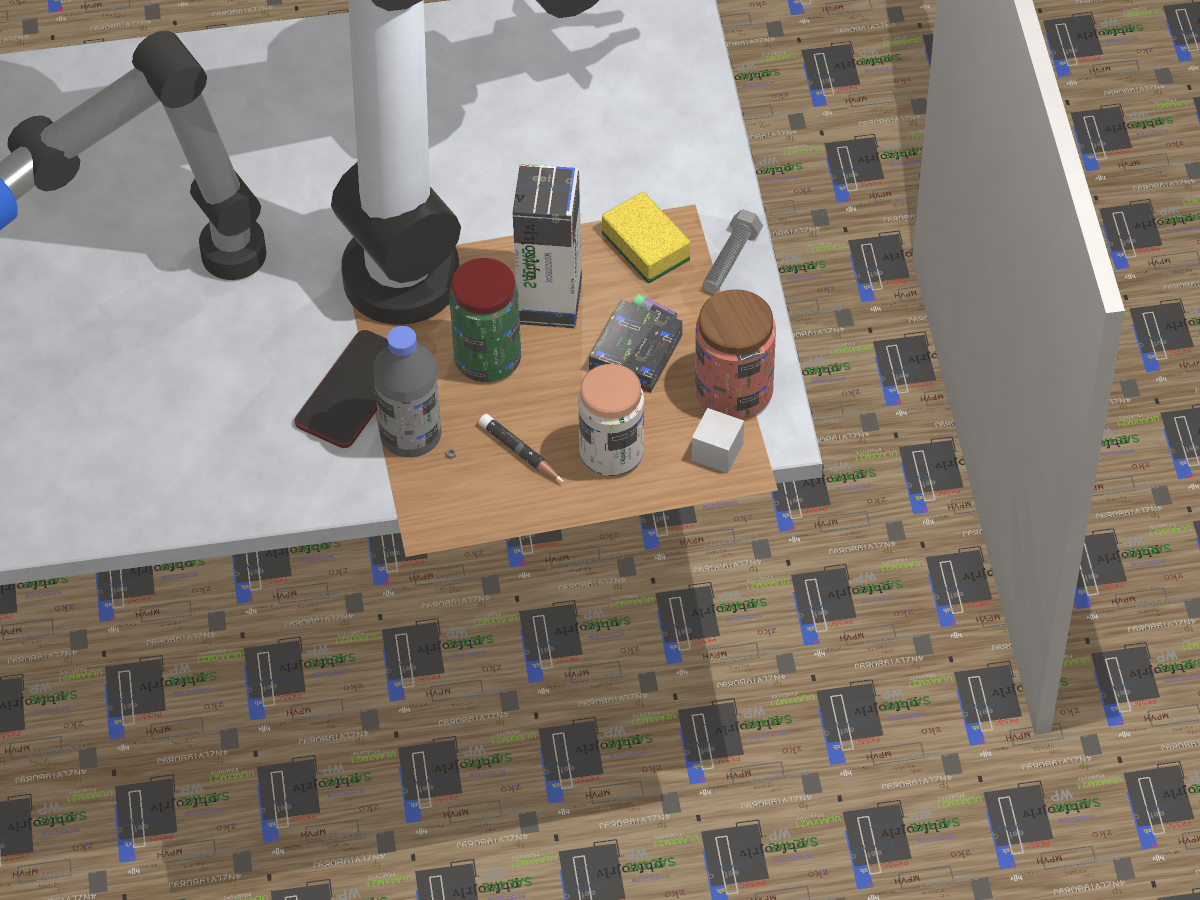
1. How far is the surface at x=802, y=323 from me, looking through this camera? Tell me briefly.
4.8 meters.
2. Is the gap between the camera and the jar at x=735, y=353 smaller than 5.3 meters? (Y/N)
Y.
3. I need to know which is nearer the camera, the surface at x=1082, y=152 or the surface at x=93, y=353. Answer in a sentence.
I'd say the surface at x=93, y=353.
